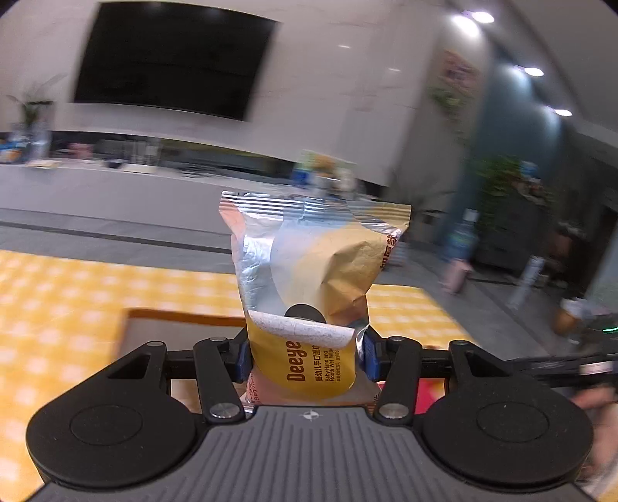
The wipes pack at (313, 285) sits eleven centimetres from the camera.
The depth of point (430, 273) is two hundred twenty-one centimetres.
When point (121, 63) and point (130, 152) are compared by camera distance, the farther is point (130, 152).
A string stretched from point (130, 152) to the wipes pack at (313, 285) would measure one hundred ninety-two centimetres.
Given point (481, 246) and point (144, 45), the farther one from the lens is point (481, 246).
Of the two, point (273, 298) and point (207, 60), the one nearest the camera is point (273, 298).
